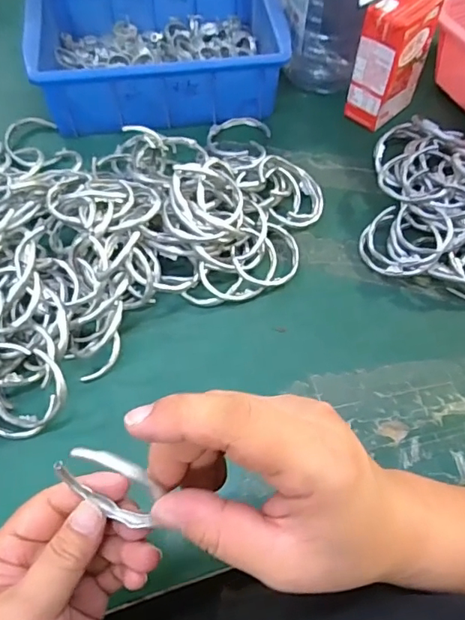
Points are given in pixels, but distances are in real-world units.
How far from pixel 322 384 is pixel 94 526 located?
0.648ft

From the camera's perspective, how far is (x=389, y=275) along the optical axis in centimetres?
40.7

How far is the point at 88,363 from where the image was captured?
0.372 m

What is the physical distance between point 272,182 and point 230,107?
10.1 centimetres

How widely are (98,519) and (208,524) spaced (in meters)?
0.073

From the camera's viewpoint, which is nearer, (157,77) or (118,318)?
(118,318)

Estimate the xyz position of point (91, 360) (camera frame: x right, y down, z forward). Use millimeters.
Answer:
(-107, 39, 373)

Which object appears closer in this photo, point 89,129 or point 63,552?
point 63,552

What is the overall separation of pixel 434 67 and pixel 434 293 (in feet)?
0.902

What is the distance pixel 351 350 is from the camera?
380 mm

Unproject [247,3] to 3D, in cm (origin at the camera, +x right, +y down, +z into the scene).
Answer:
(1.7, -34.5, 56.4)

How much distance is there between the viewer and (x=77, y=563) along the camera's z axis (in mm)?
219

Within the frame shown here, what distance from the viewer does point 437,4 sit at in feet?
1.431

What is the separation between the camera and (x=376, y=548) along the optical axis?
183 mm

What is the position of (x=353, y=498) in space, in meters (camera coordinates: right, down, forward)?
(0.043, 0.067, 0.172)

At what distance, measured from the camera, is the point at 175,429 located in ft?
0.543

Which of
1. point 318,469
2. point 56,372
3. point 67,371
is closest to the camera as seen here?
point 318,469

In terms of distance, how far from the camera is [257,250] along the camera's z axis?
41.2 cm

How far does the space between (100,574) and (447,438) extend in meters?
0.248

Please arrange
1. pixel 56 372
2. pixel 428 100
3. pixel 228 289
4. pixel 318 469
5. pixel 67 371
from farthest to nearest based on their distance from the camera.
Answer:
pixel 428 100
pixel 228 289
pixel 67 371
pixel 56 372
pixel 318 469

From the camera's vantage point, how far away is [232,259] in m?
0.397

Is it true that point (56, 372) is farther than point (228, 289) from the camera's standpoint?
No

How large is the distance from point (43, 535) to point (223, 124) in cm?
40.9
